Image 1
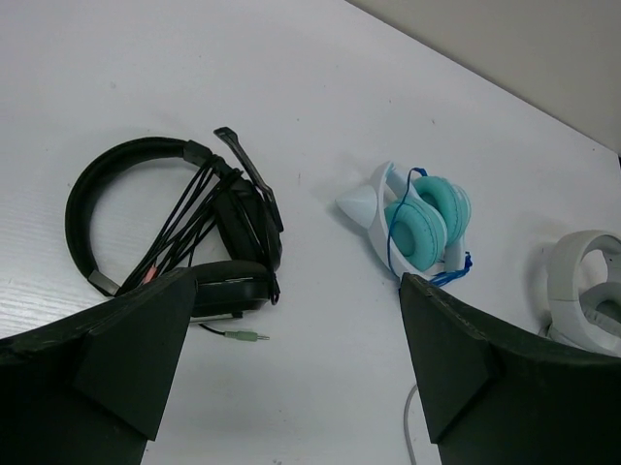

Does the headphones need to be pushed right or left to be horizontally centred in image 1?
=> Left
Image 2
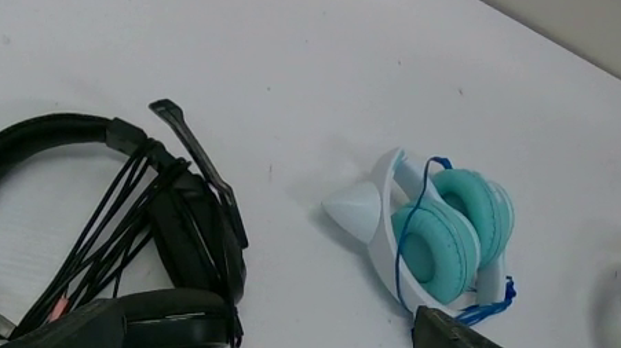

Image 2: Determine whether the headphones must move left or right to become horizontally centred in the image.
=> Left
